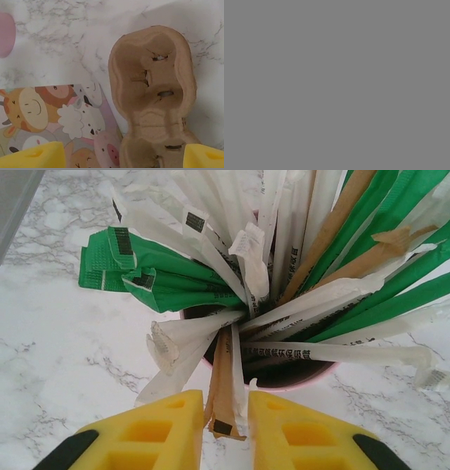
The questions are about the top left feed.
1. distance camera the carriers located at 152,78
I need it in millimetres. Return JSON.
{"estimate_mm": 308}
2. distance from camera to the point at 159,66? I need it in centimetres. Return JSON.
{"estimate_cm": 30.1}
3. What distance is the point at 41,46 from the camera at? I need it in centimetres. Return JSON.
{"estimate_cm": 47.5}
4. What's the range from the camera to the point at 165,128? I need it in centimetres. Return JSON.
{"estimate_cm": 25.4}
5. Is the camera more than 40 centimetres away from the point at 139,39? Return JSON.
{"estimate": false}
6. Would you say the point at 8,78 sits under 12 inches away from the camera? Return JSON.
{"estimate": false}
